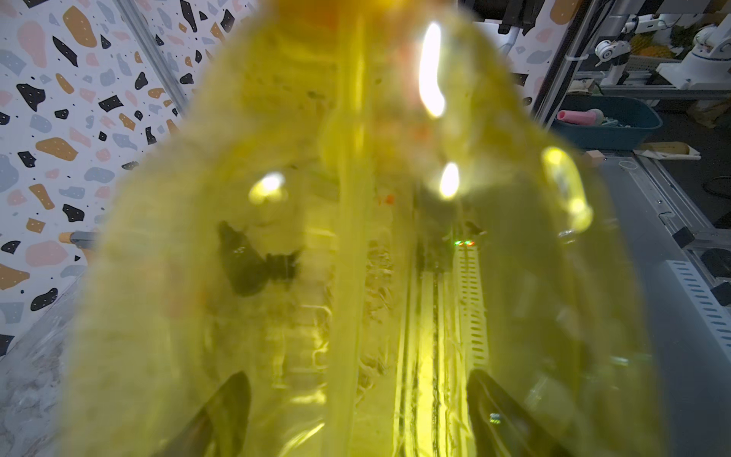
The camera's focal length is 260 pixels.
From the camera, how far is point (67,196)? approximately 58.0 centimeters
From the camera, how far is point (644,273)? approximately 48.4 centimeters
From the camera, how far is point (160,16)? approximately 67.8 centimeters
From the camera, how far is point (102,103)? approximately 63.5 centimeters
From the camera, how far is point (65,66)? approximately 56.3 centimeters
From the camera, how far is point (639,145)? approximately 68.8 centimeters
